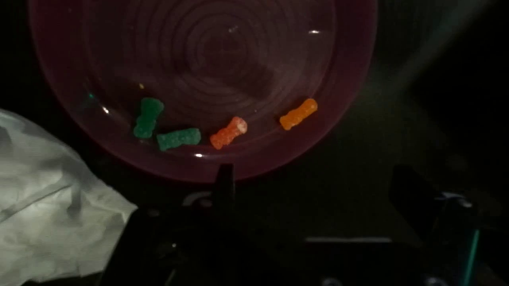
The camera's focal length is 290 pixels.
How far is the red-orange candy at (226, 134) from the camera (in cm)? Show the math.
Real size ≈ 3.0 cm
Edge pixels: (213, 146), (244, 120)
Size in pixels = √((244 - 213)² + (146 - 120)²) = 40 px
Depth = focal length · real size / size in pixels = 290 · 3.0 / 40 = 21.8 cm
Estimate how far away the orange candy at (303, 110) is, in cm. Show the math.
Real size ≈ 3.1 cm
Edge pixels: (281, 126), (316, 102)
Size in pixels = √((316 - 281)² + (126 - 102)²) = 42 px
Depth = focal length · real size / size in pixels = 290 · 3.1 / 42 = 21.4 cm
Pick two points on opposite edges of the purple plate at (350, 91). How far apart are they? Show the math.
Real size ≈ 19.1 cm
Edge pixels: (53, 91), (356, 91)
Size in pixels = 356 - 53 = 303 px
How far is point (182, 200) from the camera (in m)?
0.250
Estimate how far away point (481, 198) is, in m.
0.363
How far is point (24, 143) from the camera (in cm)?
17.4
